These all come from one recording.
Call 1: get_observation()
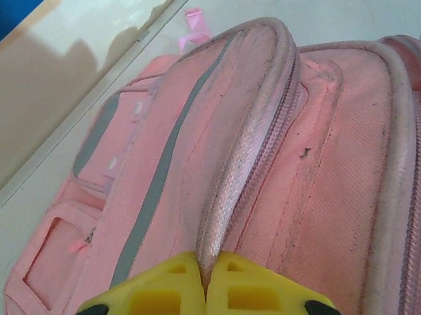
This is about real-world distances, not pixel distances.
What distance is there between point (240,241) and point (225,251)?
1.7 cm.
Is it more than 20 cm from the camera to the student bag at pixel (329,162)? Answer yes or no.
No.
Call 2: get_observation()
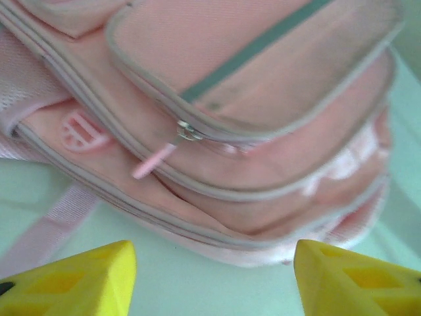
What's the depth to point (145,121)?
18.1 cm.
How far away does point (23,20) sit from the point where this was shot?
18.7 cm.
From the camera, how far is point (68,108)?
18.5 cm.
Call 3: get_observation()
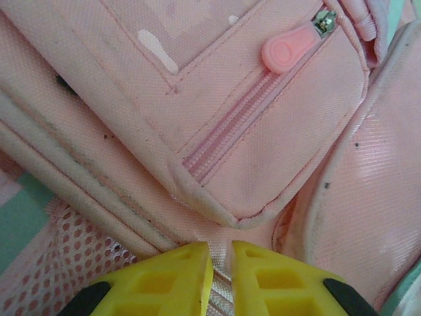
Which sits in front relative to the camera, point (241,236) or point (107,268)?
Point (107,268).
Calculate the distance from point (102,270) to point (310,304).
5.9 cm.
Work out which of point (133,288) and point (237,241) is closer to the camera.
Point (133,288).
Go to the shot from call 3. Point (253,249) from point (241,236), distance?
1.7 cm.
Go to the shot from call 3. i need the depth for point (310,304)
5.8 cm.
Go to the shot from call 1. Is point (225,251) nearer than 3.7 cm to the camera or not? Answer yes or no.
No.
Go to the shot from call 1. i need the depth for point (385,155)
10.9 cm.
